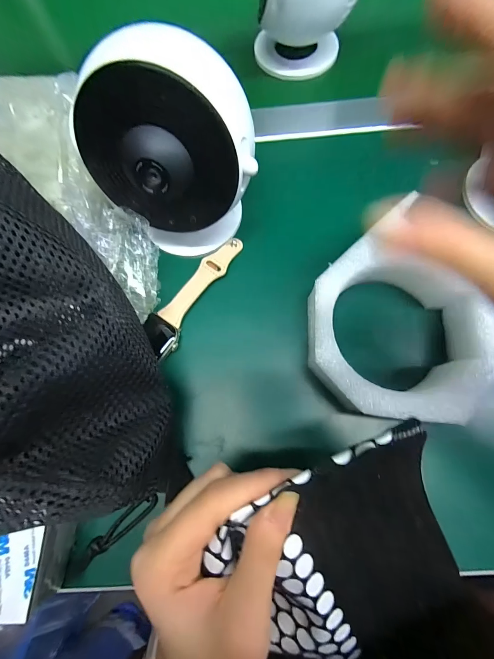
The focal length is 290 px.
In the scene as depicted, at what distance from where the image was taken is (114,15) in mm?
582

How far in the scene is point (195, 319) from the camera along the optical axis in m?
0.232

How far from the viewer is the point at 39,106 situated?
212 millimetres

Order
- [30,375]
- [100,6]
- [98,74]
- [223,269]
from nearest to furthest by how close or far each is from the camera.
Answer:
[30,375] → [98,74] → [223,269] → [100,6]

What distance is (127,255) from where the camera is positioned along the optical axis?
8.02 inches

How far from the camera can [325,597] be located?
0.453 ft

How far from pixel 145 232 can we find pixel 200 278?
0.052 metres

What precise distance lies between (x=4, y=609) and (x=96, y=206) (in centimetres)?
23.4

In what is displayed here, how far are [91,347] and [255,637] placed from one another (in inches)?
5.39

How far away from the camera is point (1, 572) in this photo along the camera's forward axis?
0.511 feet

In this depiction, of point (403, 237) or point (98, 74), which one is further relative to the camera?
point (98, 74)

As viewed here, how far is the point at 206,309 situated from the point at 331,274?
0.099 meters

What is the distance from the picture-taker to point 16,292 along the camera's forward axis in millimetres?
139

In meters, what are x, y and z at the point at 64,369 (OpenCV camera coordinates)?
(-0.082, 0.018, 0.132)

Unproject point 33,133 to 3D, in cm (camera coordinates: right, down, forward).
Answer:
(-15.5, -14.3, 21.5)

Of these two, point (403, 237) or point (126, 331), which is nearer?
point (403, 237)

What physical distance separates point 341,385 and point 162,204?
0.162 metres

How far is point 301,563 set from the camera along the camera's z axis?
0.444ft

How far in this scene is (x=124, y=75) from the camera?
141 millimetres

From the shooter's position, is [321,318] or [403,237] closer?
[403,237]

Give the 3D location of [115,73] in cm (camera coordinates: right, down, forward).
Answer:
(-6.3, -12.2, 14.1)

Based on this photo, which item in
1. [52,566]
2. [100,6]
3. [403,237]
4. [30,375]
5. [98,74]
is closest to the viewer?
[403,237]
